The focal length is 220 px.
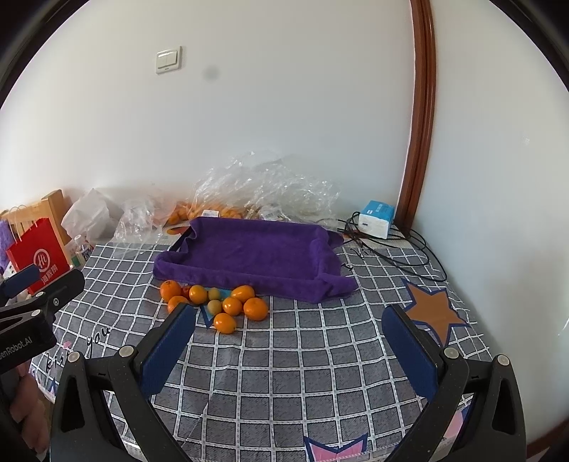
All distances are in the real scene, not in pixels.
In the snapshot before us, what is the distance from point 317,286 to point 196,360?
23.4 centimetres

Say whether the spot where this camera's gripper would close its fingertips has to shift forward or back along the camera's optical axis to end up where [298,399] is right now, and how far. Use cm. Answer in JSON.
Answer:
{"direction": "forward", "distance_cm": 10.2}

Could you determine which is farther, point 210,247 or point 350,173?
point 350,173

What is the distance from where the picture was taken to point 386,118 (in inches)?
22.39

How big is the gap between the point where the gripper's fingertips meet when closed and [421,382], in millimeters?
87

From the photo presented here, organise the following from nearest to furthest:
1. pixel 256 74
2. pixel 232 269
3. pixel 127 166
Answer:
1. pixel 232 269
2. pixel 256 74
3. pixel 127 166

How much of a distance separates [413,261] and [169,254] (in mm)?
582

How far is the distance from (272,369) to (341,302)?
0.176m

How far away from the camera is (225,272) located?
1.263ft

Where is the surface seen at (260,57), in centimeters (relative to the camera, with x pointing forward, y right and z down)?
(45.9, -8.2, -53.1)

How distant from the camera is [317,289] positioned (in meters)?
0.375

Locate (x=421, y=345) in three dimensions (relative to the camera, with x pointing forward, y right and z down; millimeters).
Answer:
(69, 53, 42)

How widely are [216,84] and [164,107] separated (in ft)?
0.599

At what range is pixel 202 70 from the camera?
462 millimetres

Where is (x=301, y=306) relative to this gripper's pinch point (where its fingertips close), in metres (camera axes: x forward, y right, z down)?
(0.245, 0.021, 0.077)

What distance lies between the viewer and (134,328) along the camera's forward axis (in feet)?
0.941

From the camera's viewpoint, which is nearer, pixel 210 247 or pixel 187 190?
pixel 210 247

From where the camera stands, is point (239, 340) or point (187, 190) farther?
point (187, 190)

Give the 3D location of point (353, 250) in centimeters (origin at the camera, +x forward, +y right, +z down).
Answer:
(52.2, 15.8, 2.2)

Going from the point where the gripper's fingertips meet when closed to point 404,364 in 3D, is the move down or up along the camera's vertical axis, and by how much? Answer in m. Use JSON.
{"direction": "down", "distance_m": 0.019}

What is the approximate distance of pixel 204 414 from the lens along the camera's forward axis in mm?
198

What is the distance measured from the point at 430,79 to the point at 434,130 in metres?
0.181

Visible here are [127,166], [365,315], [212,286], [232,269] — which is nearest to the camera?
[365,315]

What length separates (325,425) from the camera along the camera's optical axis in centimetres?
20.0

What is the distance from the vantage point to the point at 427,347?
6.7cm

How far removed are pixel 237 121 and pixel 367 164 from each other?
0.429 m

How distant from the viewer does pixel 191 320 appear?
102mm
